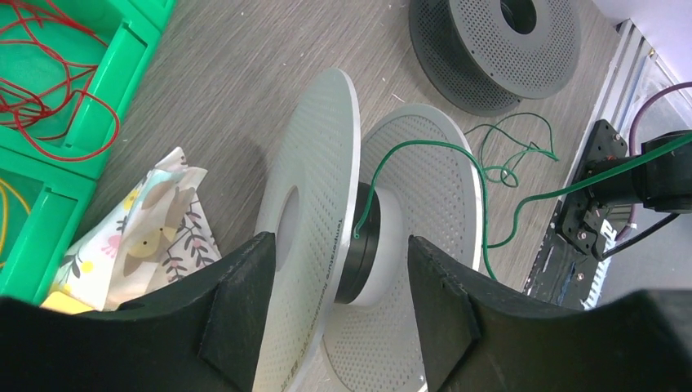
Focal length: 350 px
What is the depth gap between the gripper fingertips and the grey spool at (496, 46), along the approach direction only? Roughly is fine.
27 cm
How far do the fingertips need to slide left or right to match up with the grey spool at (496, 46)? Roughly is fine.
16 cm to the right
